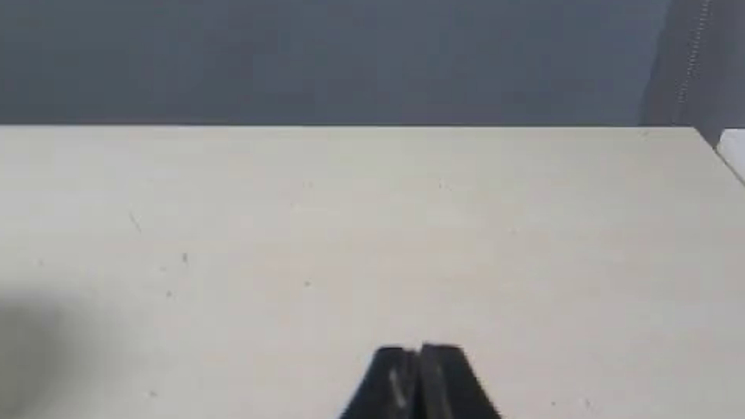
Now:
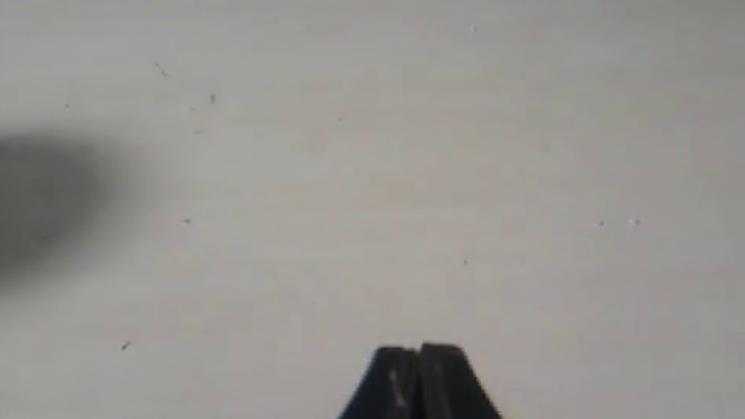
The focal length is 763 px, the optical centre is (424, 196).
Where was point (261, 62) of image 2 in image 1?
[234, 216]
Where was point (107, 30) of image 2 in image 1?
[85, 176]
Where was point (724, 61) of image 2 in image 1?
[670, 227]
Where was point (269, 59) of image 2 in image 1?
[242, 213]
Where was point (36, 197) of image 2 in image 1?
[6, 367]
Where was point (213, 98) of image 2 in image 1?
[186, 256]
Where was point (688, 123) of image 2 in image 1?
[636, 294]
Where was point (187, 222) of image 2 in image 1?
[154, 399]
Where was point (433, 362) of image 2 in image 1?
on the gripper
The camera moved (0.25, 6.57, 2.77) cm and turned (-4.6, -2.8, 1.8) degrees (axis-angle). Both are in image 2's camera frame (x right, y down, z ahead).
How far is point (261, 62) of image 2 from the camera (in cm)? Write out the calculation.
Same point in image 1: (234, 216)
Lens distortion: small
With the camera's turn undone = (234, 216) rotated by (4.6, 2.8, -1.8) degrees = (273, 160)
Shift in y = 160 - 62 = 98 px
Pixels from centre = 160 - 196 = -36 px
Depth = (focal length · move down - pixels from centre · move ahead) / shift = (763 · 6.57 - (-36) · 2.77) / 98 = (5012.91 - (-99.72)) / 98 = 5112.63 / 98 = 52.2 cm
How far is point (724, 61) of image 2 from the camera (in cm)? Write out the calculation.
Same point in image 1: (670, 227)
Lens distortion: small
With the camera's turn undone = (670, 227) rotated by (4.6, 2.8, -1.8) degrees = (712, 157)
Shift in y = 157 - 61 = 96 px
Pixels from centre = 157 - 196 = -39 px
Depth = (focal length · move down - pixels from centre · move ahead) / shift = (763 · 6.57 - (-39) · 2.77) / 96 = (5012.91 - (-108.03)) / 96 = 5120.94 / 96 = 53.3 cm
